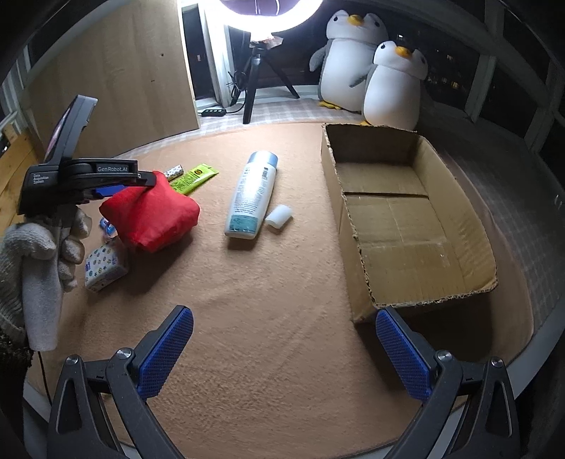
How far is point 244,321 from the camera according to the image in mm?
206

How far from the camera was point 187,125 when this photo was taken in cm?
41.8

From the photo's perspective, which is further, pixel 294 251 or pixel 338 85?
pixel 338 85

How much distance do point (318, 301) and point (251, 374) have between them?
9.9cm

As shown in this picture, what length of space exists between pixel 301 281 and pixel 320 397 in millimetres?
121

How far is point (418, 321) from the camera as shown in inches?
7.53

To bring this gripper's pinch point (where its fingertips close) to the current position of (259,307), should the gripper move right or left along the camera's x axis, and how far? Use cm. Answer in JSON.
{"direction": "left", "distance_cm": 2.5}

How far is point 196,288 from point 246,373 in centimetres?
10.7

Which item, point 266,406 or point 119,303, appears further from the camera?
point 119,303

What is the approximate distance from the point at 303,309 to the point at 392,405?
0.463 ft

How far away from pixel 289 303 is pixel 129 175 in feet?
0.71

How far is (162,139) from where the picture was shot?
0.42m

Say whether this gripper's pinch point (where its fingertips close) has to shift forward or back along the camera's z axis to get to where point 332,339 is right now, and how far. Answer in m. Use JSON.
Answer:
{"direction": "forward", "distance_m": 0.063}

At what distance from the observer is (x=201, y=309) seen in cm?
21.4

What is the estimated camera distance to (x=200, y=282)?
231 millimetres

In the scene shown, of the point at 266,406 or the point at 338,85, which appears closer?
the point at 266,406

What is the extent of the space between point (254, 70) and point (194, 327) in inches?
19.07

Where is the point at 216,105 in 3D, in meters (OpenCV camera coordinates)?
(-0.186, -0.386, 0.493)

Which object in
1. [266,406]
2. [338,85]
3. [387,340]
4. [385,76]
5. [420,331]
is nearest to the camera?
[387,340]

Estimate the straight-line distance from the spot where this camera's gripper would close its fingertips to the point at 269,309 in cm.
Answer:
8.9

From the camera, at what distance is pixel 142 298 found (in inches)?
8.71

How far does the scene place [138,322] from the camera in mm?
205

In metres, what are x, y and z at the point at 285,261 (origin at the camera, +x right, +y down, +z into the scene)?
(0.002, 0.018, 0.240)

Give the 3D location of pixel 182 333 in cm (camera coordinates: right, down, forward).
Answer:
(-5.1, 4.5, 9.6)

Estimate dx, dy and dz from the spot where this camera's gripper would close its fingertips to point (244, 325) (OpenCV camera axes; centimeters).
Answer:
(-4.0, 4.3, 7.6)

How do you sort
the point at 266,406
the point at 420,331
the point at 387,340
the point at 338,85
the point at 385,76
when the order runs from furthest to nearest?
the point at 338,85 > the point at 385,76 > the point at 420,331 > the point at 266,406 > the point at 387,340

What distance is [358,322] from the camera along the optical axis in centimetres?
19.3
